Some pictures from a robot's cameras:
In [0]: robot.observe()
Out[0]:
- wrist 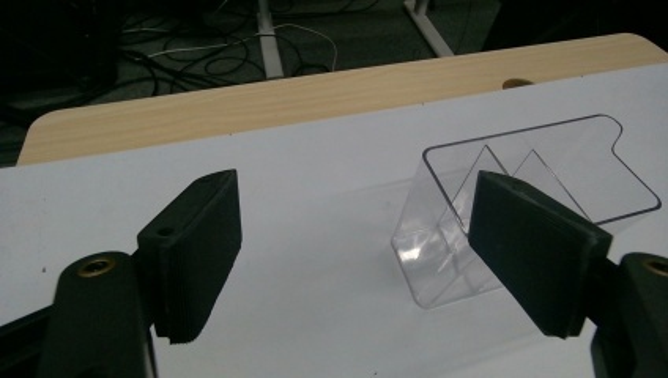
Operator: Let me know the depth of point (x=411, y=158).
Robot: 0.315 meters.
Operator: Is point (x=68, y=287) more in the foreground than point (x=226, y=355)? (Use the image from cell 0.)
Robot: Yes.
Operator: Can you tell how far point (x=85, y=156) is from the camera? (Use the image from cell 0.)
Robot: 0.305 meters.
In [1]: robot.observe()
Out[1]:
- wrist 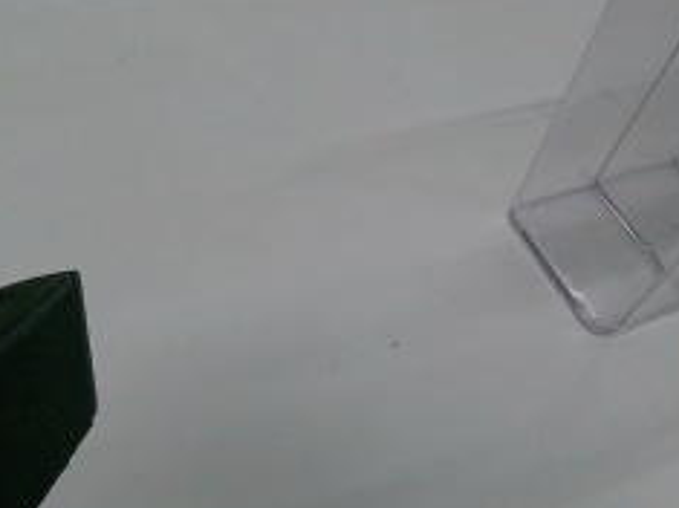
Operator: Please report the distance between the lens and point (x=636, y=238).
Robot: 0.181 meters.
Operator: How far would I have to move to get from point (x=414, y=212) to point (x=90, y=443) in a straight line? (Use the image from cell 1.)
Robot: 0.131 meters.
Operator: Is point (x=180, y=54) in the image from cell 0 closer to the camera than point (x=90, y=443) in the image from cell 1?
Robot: No.
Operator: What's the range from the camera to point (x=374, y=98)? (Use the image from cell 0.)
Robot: 0.391 meters.
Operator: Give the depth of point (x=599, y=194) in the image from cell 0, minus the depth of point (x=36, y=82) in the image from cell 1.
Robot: -0.042 meters.
